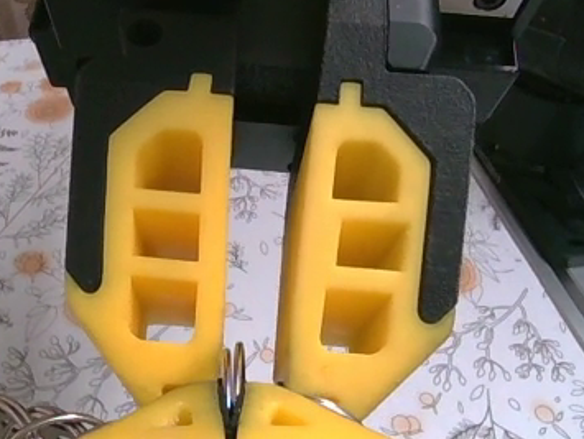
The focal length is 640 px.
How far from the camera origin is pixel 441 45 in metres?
0.14

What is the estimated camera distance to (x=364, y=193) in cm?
11.6

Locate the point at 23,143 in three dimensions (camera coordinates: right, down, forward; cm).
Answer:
(-20.5, -5.8, 46.8)

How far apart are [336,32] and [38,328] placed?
0.964ft

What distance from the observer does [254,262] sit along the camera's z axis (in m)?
0.39

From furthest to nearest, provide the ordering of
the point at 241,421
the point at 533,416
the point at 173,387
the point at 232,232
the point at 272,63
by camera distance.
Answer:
the point at 232,232 > the point at 533,416 > the point at 272,63 > the point at 173,387 > the point at 241,421

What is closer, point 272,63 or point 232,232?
point 272,63

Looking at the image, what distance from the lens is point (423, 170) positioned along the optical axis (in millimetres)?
107

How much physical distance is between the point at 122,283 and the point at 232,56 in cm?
4.2

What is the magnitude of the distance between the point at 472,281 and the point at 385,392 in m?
0.30

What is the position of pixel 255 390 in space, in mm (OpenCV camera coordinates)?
(-5, 23, 88)

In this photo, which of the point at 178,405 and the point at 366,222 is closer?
the point at 178,405

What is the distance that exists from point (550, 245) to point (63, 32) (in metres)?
0.35

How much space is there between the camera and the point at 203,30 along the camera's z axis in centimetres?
10.9

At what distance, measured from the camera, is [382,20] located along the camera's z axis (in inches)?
4.30

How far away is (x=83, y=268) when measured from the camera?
0.10m

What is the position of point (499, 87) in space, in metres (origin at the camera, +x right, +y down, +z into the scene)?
(0.043, -0.028, 0.140)

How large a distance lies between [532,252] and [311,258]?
13.26 inches

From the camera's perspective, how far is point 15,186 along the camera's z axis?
0.43 m

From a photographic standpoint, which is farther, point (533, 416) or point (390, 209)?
point (533, 416)

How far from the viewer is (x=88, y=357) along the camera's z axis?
33.3 centimetres

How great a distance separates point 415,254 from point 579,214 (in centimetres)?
34.7

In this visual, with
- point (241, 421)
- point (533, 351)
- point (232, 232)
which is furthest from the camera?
point (232, 232)
